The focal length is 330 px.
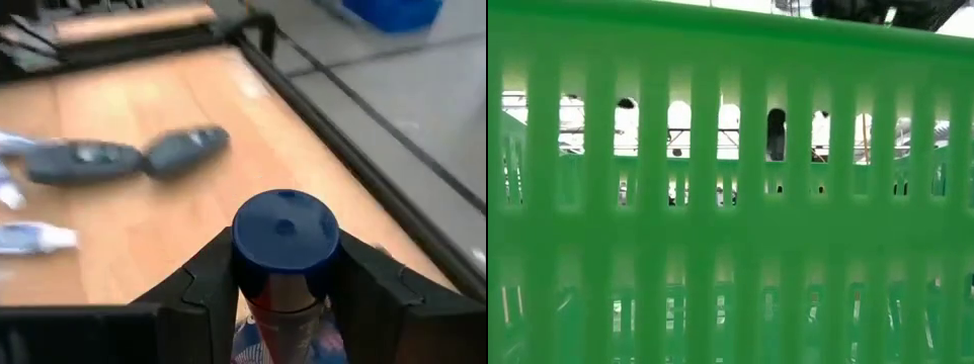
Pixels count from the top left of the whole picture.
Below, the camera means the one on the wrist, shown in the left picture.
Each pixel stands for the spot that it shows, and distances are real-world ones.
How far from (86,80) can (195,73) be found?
15.9 centimetres

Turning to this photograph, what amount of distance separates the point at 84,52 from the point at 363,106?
69.21 inches

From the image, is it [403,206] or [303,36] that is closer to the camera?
[403,206]

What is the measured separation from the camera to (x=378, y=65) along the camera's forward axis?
2272mm

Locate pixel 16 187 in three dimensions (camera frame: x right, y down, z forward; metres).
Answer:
(-0.230, 0.006, 0.330)

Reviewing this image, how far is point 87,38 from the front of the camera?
522mm

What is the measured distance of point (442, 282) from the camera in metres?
0.292

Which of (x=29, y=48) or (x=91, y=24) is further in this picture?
(x=91, y=24)

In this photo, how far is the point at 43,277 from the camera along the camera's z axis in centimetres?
28.0

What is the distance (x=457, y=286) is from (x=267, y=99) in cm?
31.9

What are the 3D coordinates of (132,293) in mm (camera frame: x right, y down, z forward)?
(-93, 94, 275)

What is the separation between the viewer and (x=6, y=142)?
36.4 cm

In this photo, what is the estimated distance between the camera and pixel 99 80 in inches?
18.78

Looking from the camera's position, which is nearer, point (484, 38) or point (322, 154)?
point (322, 154)

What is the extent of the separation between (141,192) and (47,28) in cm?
37.3

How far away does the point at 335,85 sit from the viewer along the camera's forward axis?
2087mm

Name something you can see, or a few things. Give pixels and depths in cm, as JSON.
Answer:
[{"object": "round blue cap", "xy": [283, 243], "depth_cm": 7.9}]

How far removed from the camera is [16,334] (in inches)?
1.37
